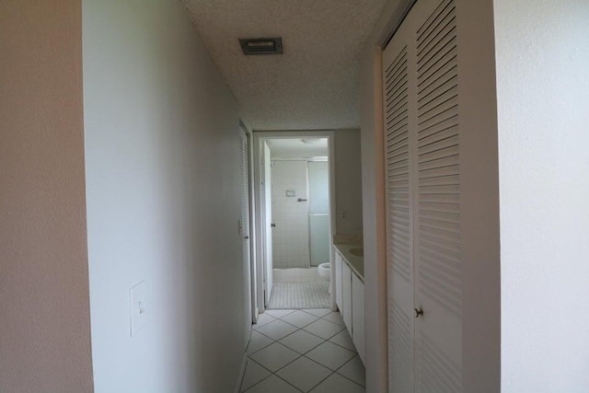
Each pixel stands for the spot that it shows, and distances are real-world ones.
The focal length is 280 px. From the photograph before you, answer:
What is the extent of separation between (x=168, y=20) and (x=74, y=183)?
0.72 metres

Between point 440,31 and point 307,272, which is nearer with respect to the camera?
point 440,31

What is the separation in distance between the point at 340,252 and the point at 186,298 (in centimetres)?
199

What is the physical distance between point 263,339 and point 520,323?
259cm

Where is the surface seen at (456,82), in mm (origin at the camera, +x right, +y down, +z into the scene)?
(442, -312, 767)

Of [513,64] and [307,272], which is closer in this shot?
[513,64]

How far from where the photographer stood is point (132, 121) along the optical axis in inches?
29.0

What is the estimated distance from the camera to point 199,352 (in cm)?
121

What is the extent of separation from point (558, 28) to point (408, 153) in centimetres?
54

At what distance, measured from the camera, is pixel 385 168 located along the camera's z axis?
1.38 meters

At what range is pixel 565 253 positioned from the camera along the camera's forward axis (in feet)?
2.08

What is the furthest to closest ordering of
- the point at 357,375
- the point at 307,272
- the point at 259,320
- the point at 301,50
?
the point at 307,272 → the point at 259,320 → the point at 357,375 → the point at 301,50

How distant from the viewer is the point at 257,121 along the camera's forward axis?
2.94m

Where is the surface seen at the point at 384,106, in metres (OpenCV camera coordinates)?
(0.44, -0.44, 1.36)

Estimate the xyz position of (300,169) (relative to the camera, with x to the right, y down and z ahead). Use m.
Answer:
(0.11, -0.50, 5.25)

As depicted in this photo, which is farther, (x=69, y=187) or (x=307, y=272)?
(x=307, y=272)

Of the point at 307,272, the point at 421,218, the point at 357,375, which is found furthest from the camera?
the point at 307,272

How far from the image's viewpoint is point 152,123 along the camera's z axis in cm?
84

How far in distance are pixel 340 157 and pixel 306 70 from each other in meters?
1.80

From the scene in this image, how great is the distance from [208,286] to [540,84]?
1.41 meters

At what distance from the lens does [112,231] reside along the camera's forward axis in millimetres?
637

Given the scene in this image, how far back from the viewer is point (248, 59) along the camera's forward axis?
1.57 meters

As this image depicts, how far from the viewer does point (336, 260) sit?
3.21 metres
